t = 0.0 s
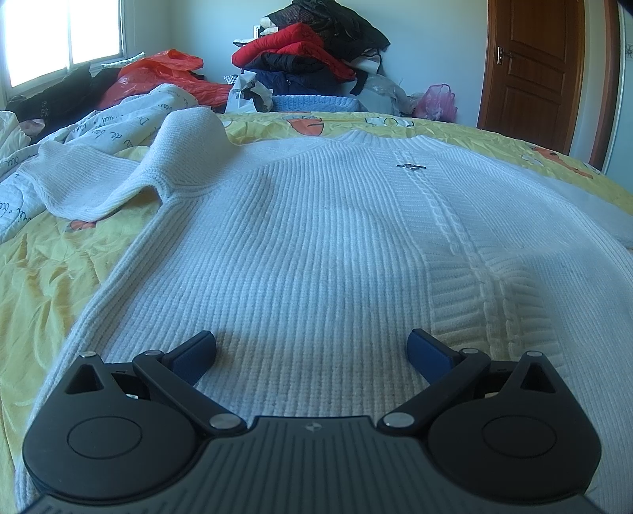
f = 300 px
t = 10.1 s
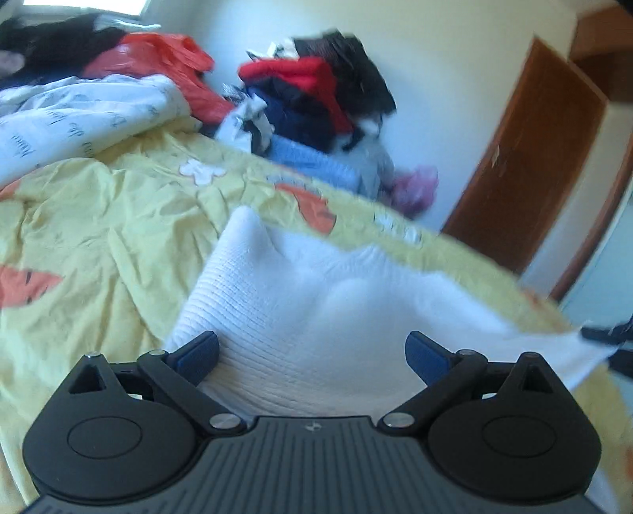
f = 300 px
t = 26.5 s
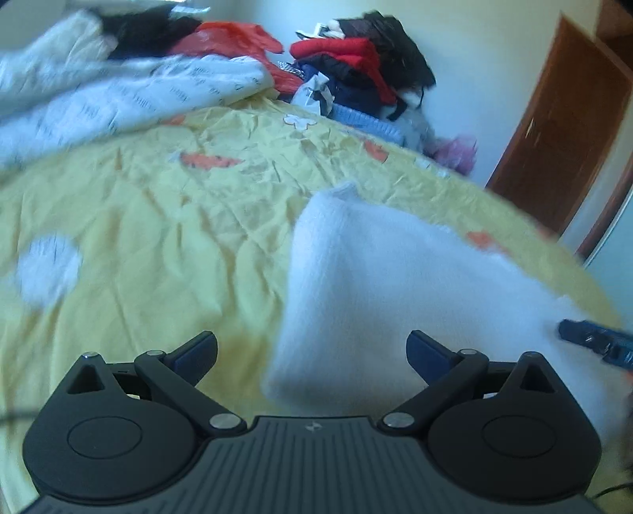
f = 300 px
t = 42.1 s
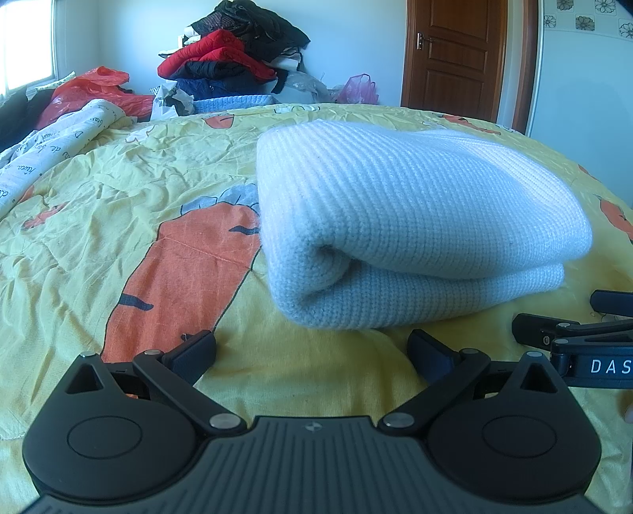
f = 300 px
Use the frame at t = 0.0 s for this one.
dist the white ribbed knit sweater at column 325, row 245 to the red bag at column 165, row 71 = 855 mm.
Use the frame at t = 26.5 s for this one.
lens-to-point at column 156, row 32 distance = 589 mm.
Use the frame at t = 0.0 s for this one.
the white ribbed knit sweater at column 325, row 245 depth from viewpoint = 201 mm.
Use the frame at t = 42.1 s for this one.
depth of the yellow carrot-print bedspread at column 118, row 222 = 227 mm.
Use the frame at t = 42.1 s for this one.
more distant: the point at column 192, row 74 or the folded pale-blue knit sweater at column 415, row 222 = The point at column 192, row 74.
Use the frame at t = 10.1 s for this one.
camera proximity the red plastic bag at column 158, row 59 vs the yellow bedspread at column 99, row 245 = The yellow bedspread.
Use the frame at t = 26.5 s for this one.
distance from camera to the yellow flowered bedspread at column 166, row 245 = 198 mm.
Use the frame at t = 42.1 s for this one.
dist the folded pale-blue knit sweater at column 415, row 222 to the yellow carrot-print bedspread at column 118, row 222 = 248 mm.
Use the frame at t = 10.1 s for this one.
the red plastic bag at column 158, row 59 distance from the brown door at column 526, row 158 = 2363 mm.
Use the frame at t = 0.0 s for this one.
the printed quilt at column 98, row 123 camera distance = 410 mm.
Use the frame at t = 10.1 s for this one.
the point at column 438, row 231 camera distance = 2149 mm.
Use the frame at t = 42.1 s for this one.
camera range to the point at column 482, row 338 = 142 mm.
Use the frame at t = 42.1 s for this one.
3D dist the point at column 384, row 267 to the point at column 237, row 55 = 1702 mm.
